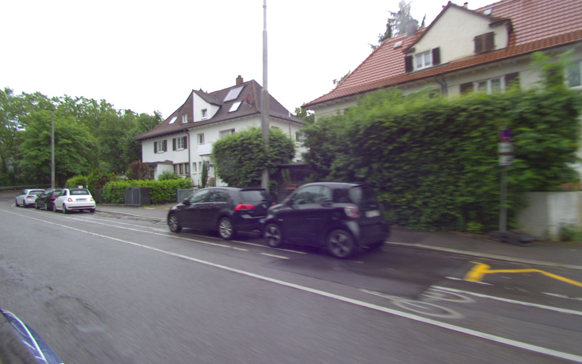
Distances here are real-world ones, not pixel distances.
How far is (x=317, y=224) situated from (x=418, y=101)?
16.0 feet

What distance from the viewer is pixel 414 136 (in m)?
8.77

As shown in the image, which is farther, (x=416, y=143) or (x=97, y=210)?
(x=97, y=210)

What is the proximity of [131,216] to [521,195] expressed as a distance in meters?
16.8

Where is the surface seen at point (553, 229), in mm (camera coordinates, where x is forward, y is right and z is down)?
(7339, 5920, 1043)

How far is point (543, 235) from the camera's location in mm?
7443

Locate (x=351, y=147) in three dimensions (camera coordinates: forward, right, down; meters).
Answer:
(10.90, 2.04, -1.14)

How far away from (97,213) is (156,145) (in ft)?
60.6

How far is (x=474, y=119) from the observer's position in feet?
25.7

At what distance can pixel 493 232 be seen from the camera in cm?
804

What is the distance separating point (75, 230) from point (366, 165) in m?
10.5

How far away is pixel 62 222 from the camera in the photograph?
14.4 metres

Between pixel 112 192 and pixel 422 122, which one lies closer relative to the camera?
pixel 422 122

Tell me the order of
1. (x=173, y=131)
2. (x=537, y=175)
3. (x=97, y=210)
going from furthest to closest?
(x=173, y=131)
(x=97, y=210)
(x=537, y=175)

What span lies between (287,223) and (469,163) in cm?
493

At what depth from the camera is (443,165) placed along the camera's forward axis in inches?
338

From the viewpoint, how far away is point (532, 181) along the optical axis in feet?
23.7

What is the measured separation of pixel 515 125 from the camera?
7351 mm

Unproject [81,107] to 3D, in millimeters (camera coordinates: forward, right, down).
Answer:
(62765, -41777, -14494)

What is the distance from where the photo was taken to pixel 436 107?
855cm

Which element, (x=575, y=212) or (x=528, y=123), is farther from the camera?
(x=575, y=212)

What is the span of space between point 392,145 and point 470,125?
2.04 metres

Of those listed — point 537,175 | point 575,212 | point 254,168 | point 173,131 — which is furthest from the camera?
point 173,131
